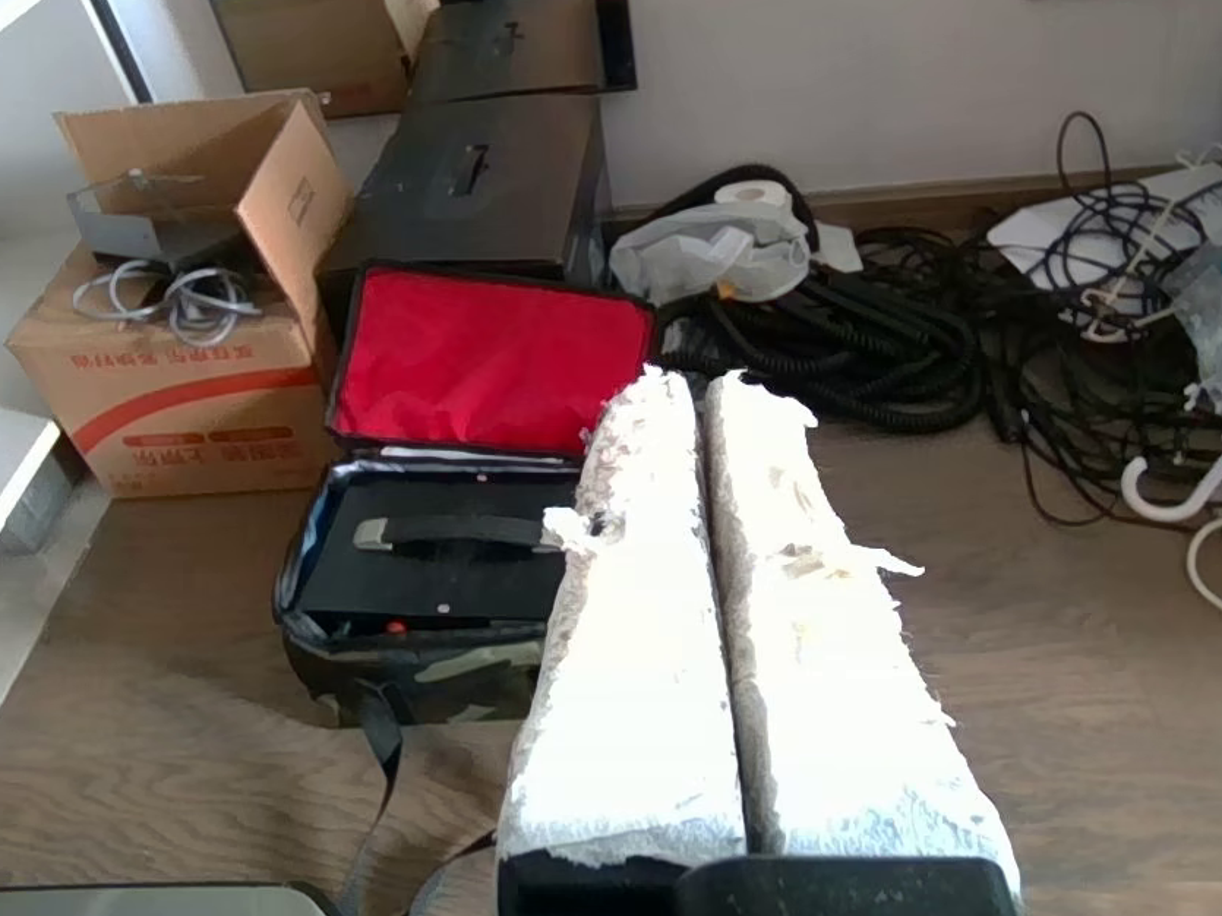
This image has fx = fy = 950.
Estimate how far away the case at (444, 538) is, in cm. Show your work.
True size ≈ 41.9 cm
Edges: (397, 720), (513, 278)
Size in the image = √((513 − 397)² + (720 − 278)²) = 457 px
Depth = focal length × true size / size in the image = 950 × 41.9 / 457 = 87.1 cm
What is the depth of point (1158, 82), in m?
1.184
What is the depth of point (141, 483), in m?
1.074
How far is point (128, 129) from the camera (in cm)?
104.1
